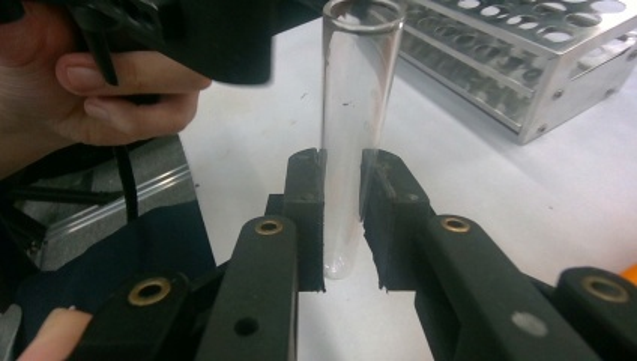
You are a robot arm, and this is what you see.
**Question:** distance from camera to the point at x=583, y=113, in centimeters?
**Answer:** Around 25.2 cm

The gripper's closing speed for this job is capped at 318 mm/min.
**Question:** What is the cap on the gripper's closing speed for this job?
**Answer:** The closing speed is capped at 318 mm/min.

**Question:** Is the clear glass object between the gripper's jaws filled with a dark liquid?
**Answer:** No, it does not contain any dark liquid.

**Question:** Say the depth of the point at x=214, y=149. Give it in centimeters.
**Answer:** Around 30.8 cm

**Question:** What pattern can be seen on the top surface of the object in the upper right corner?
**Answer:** Rows of round holes

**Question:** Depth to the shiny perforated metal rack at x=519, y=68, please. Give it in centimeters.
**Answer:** Around 22.0 cm

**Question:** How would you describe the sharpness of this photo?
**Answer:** Slightly soft and grainy

